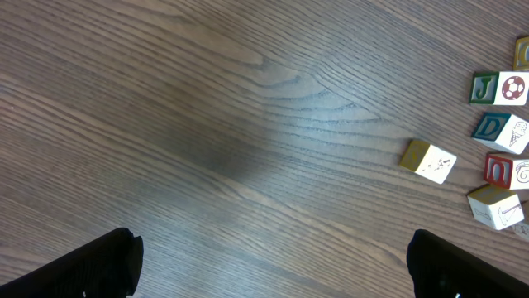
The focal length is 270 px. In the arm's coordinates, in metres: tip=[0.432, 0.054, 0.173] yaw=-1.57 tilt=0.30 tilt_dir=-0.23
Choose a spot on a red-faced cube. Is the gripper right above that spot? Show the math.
Red-faced cube: pixel (506, 166)
Where the gripper would land: (252, 153)
Offset right in the image ≈ 0.251 m
Offset up in the image ≈ -0.010 m
Image right, in the arm's axes = (cos(yaw), sin(yaw)) = (cos(-1.57), sin(-1.57)) = (0.001, -1.000)
Image up, in the arm's axes = (-sin(yaw), cos(yaw)) = (1.000, 0.001)
Move = offset right * image right + offset up * image up = 0.251 * (0.001, -1.000) + (-0.010) * (1.000, 0.001) = (-0.010, -0.251) m
Target = tip + move = (0.432, 0.054) + (-0.010, -0.251) = (0.422, -0.197) m
Length of the move = sqrt((-0.010)^2 + (-0.251)^2) = 0.251 m
Lined up (within 0.02 m)? 0.251 >= 0.02, so no
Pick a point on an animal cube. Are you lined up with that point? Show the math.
Animal cube: pixel (426, 160)
Where the gripper would land: (252, 153)
Offset right in the image ≈ 0.162 m
Offset up in the image ≈ -0.001 m
Image right, in the arm's axes = (cos(yaw), sin(yaw)) = (cos(-1.57), sin(-1.57)) = (0.001, -1.000)
Image up, in the arm's axes = (-sin(yaw), cos(yaw)) = (1.000, 0.001)
Move = offset right * image right + offset up * image up = 0.162 * (0.001, -1.000) + (-0.001) * (1.000, 0.001) = (-0.001, -0.162) m
Target = tip + move = (0.432, 0.054) + (-0.001, -0.162) = (0.431, -0.108) m
Length of the move = sqrt((-0.001)^2 + (-0.162)^2) = 0.162 m
Lined up (within 0.02 m)? 0.162 >= 0.02, so no
